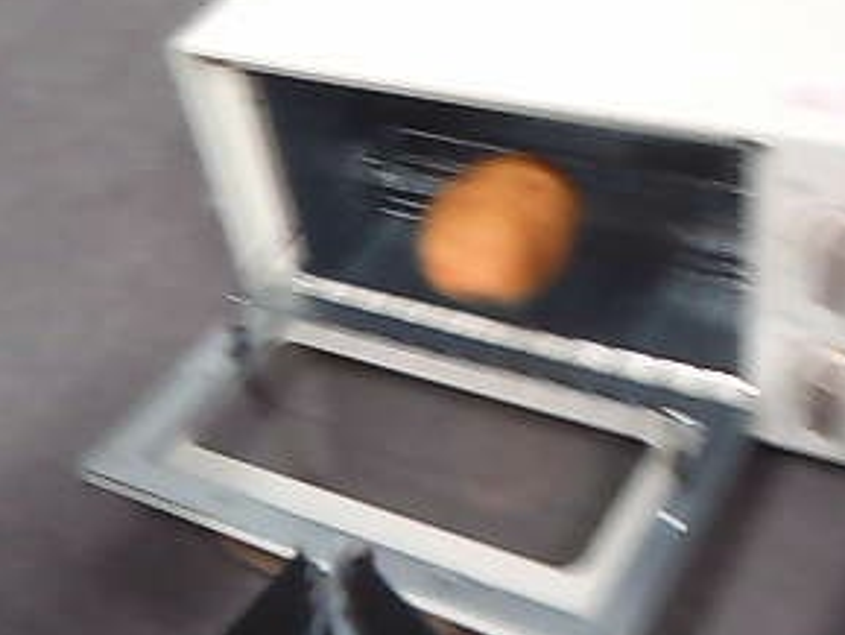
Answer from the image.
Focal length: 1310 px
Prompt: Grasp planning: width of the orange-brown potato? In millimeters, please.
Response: 74 mm

